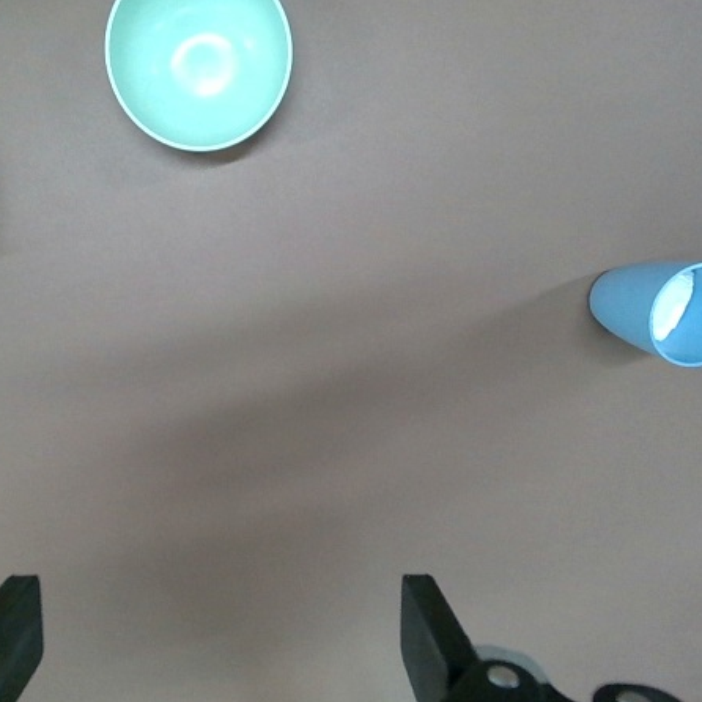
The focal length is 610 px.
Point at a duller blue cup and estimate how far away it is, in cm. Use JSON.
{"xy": [685, 312], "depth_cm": 51.9}
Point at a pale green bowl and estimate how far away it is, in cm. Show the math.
Location: (199, 43)
Opposite edges: (106, 62), (291, 62)
Apparent size = 291 - 106 = 185 px
Real size ~ 13.6 cm
Distance = focal length * real size / apparent size = 610 * 13.6 / 185 = 44.8 cm
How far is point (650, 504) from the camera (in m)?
0.595
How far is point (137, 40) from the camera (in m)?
0.456
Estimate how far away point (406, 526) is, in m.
0.589
